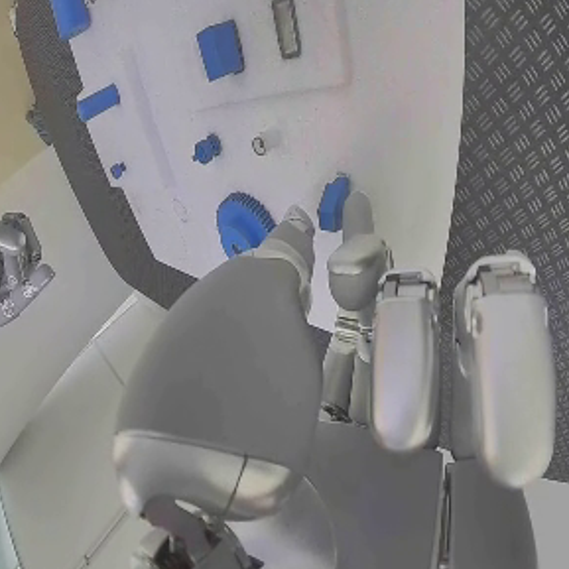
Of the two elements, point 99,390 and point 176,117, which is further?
point 99,390

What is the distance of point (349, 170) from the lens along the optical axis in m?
0.136

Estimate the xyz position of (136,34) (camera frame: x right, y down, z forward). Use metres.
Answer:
(-0.115, -0.150, 0.153)

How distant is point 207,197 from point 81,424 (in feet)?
4.339

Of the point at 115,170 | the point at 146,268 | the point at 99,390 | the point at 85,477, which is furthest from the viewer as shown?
the point at 99,390

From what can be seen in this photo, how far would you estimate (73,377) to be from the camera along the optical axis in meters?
1.189

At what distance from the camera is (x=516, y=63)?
6.7cm

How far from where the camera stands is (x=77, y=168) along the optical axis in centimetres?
40.5

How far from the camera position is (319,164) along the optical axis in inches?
5.66

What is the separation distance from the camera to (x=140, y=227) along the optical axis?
0.351m

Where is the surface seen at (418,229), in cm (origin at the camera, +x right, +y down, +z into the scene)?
(7.2, -2.3, 13.2)

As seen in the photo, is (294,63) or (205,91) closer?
(294,63)

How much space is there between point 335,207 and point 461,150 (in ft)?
0.218

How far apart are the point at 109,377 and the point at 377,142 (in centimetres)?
145.6

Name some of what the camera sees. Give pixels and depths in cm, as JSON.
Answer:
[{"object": "blue gear", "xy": [243, 221], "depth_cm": 19.3}, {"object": "small blue peg", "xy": [335, 199], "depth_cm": 13.3}]

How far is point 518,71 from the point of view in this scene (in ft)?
0.223

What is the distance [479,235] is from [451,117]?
0.055m

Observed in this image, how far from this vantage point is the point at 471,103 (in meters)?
0.087
